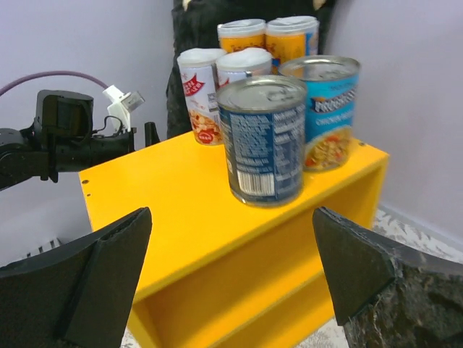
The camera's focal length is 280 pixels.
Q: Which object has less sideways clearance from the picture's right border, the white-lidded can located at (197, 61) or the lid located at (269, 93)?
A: the lid
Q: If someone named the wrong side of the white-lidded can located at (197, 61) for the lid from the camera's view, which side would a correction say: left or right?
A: right
